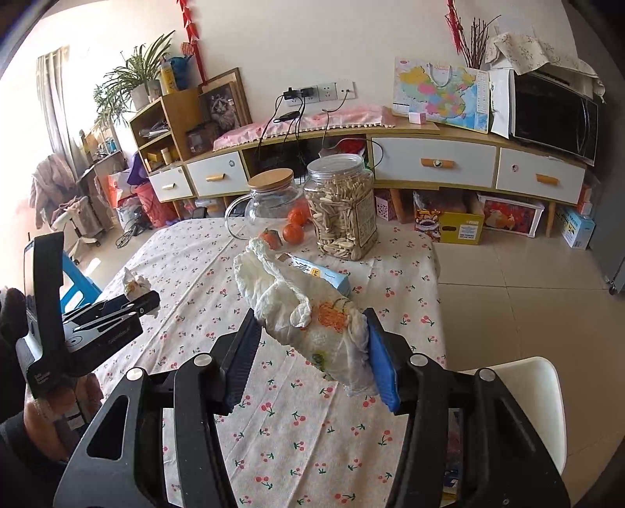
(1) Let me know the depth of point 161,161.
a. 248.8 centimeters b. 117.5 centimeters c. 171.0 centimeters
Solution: b
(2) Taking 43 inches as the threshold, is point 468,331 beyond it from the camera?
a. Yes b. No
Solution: b
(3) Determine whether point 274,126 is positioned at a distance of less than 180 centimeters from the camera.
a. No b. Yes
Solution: b
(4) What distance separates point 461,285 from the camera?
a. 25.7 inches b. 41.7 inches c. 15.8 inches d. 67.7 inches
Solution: a
